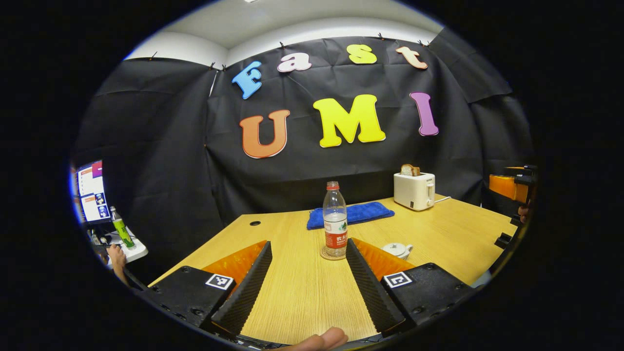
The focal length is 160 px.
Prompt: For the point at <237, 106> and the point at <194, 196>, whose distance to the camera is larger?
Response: the point at <237, 106>

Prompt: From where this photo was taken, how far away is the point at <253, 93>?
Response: ~29.4 inches

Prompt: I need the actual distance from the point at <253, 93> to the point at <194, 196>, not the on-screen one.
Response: ~29.1 inches

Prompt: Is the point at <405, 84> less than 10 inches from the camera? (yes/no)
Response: no

